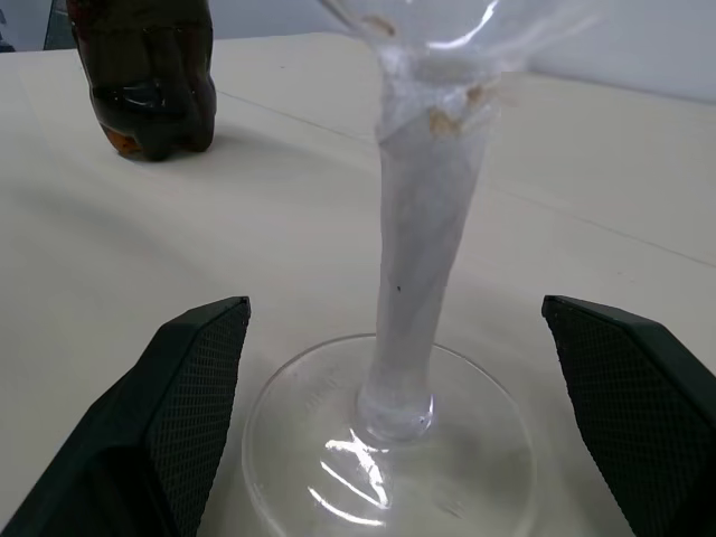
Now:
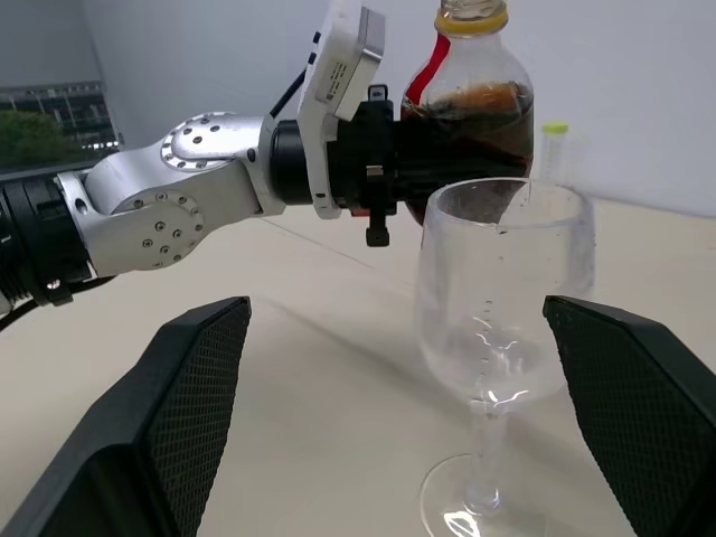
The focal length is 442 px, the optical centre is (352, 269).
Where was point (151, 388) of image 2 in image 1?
on the gripper
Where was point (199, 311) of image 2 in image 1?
on the gripper
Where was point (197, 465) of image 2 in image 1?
on the gripper
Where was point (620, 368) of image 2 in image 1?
on the gripper
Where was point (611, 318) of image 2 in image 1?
on the gripper
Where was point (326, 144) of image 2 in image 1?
out of view
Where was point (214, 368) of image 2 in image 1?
on the gripper
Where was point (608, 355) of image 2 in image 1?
on the gripper
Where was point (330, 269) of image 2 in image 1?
hidden
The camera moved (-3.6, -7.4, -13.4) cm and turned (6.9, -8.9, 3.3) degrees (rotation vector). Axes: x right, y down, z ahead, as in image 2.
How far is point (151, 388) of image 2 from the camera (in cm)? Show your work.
Match in image 1: it moves with the camera, so can't triangulate
Estimated depth ≈ 6.3 cm
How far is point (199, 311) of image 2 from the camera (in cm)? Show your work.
Match in image 1: it moves with the camera, so can't triangulate
Estimated depth ≈ 8.6 cm
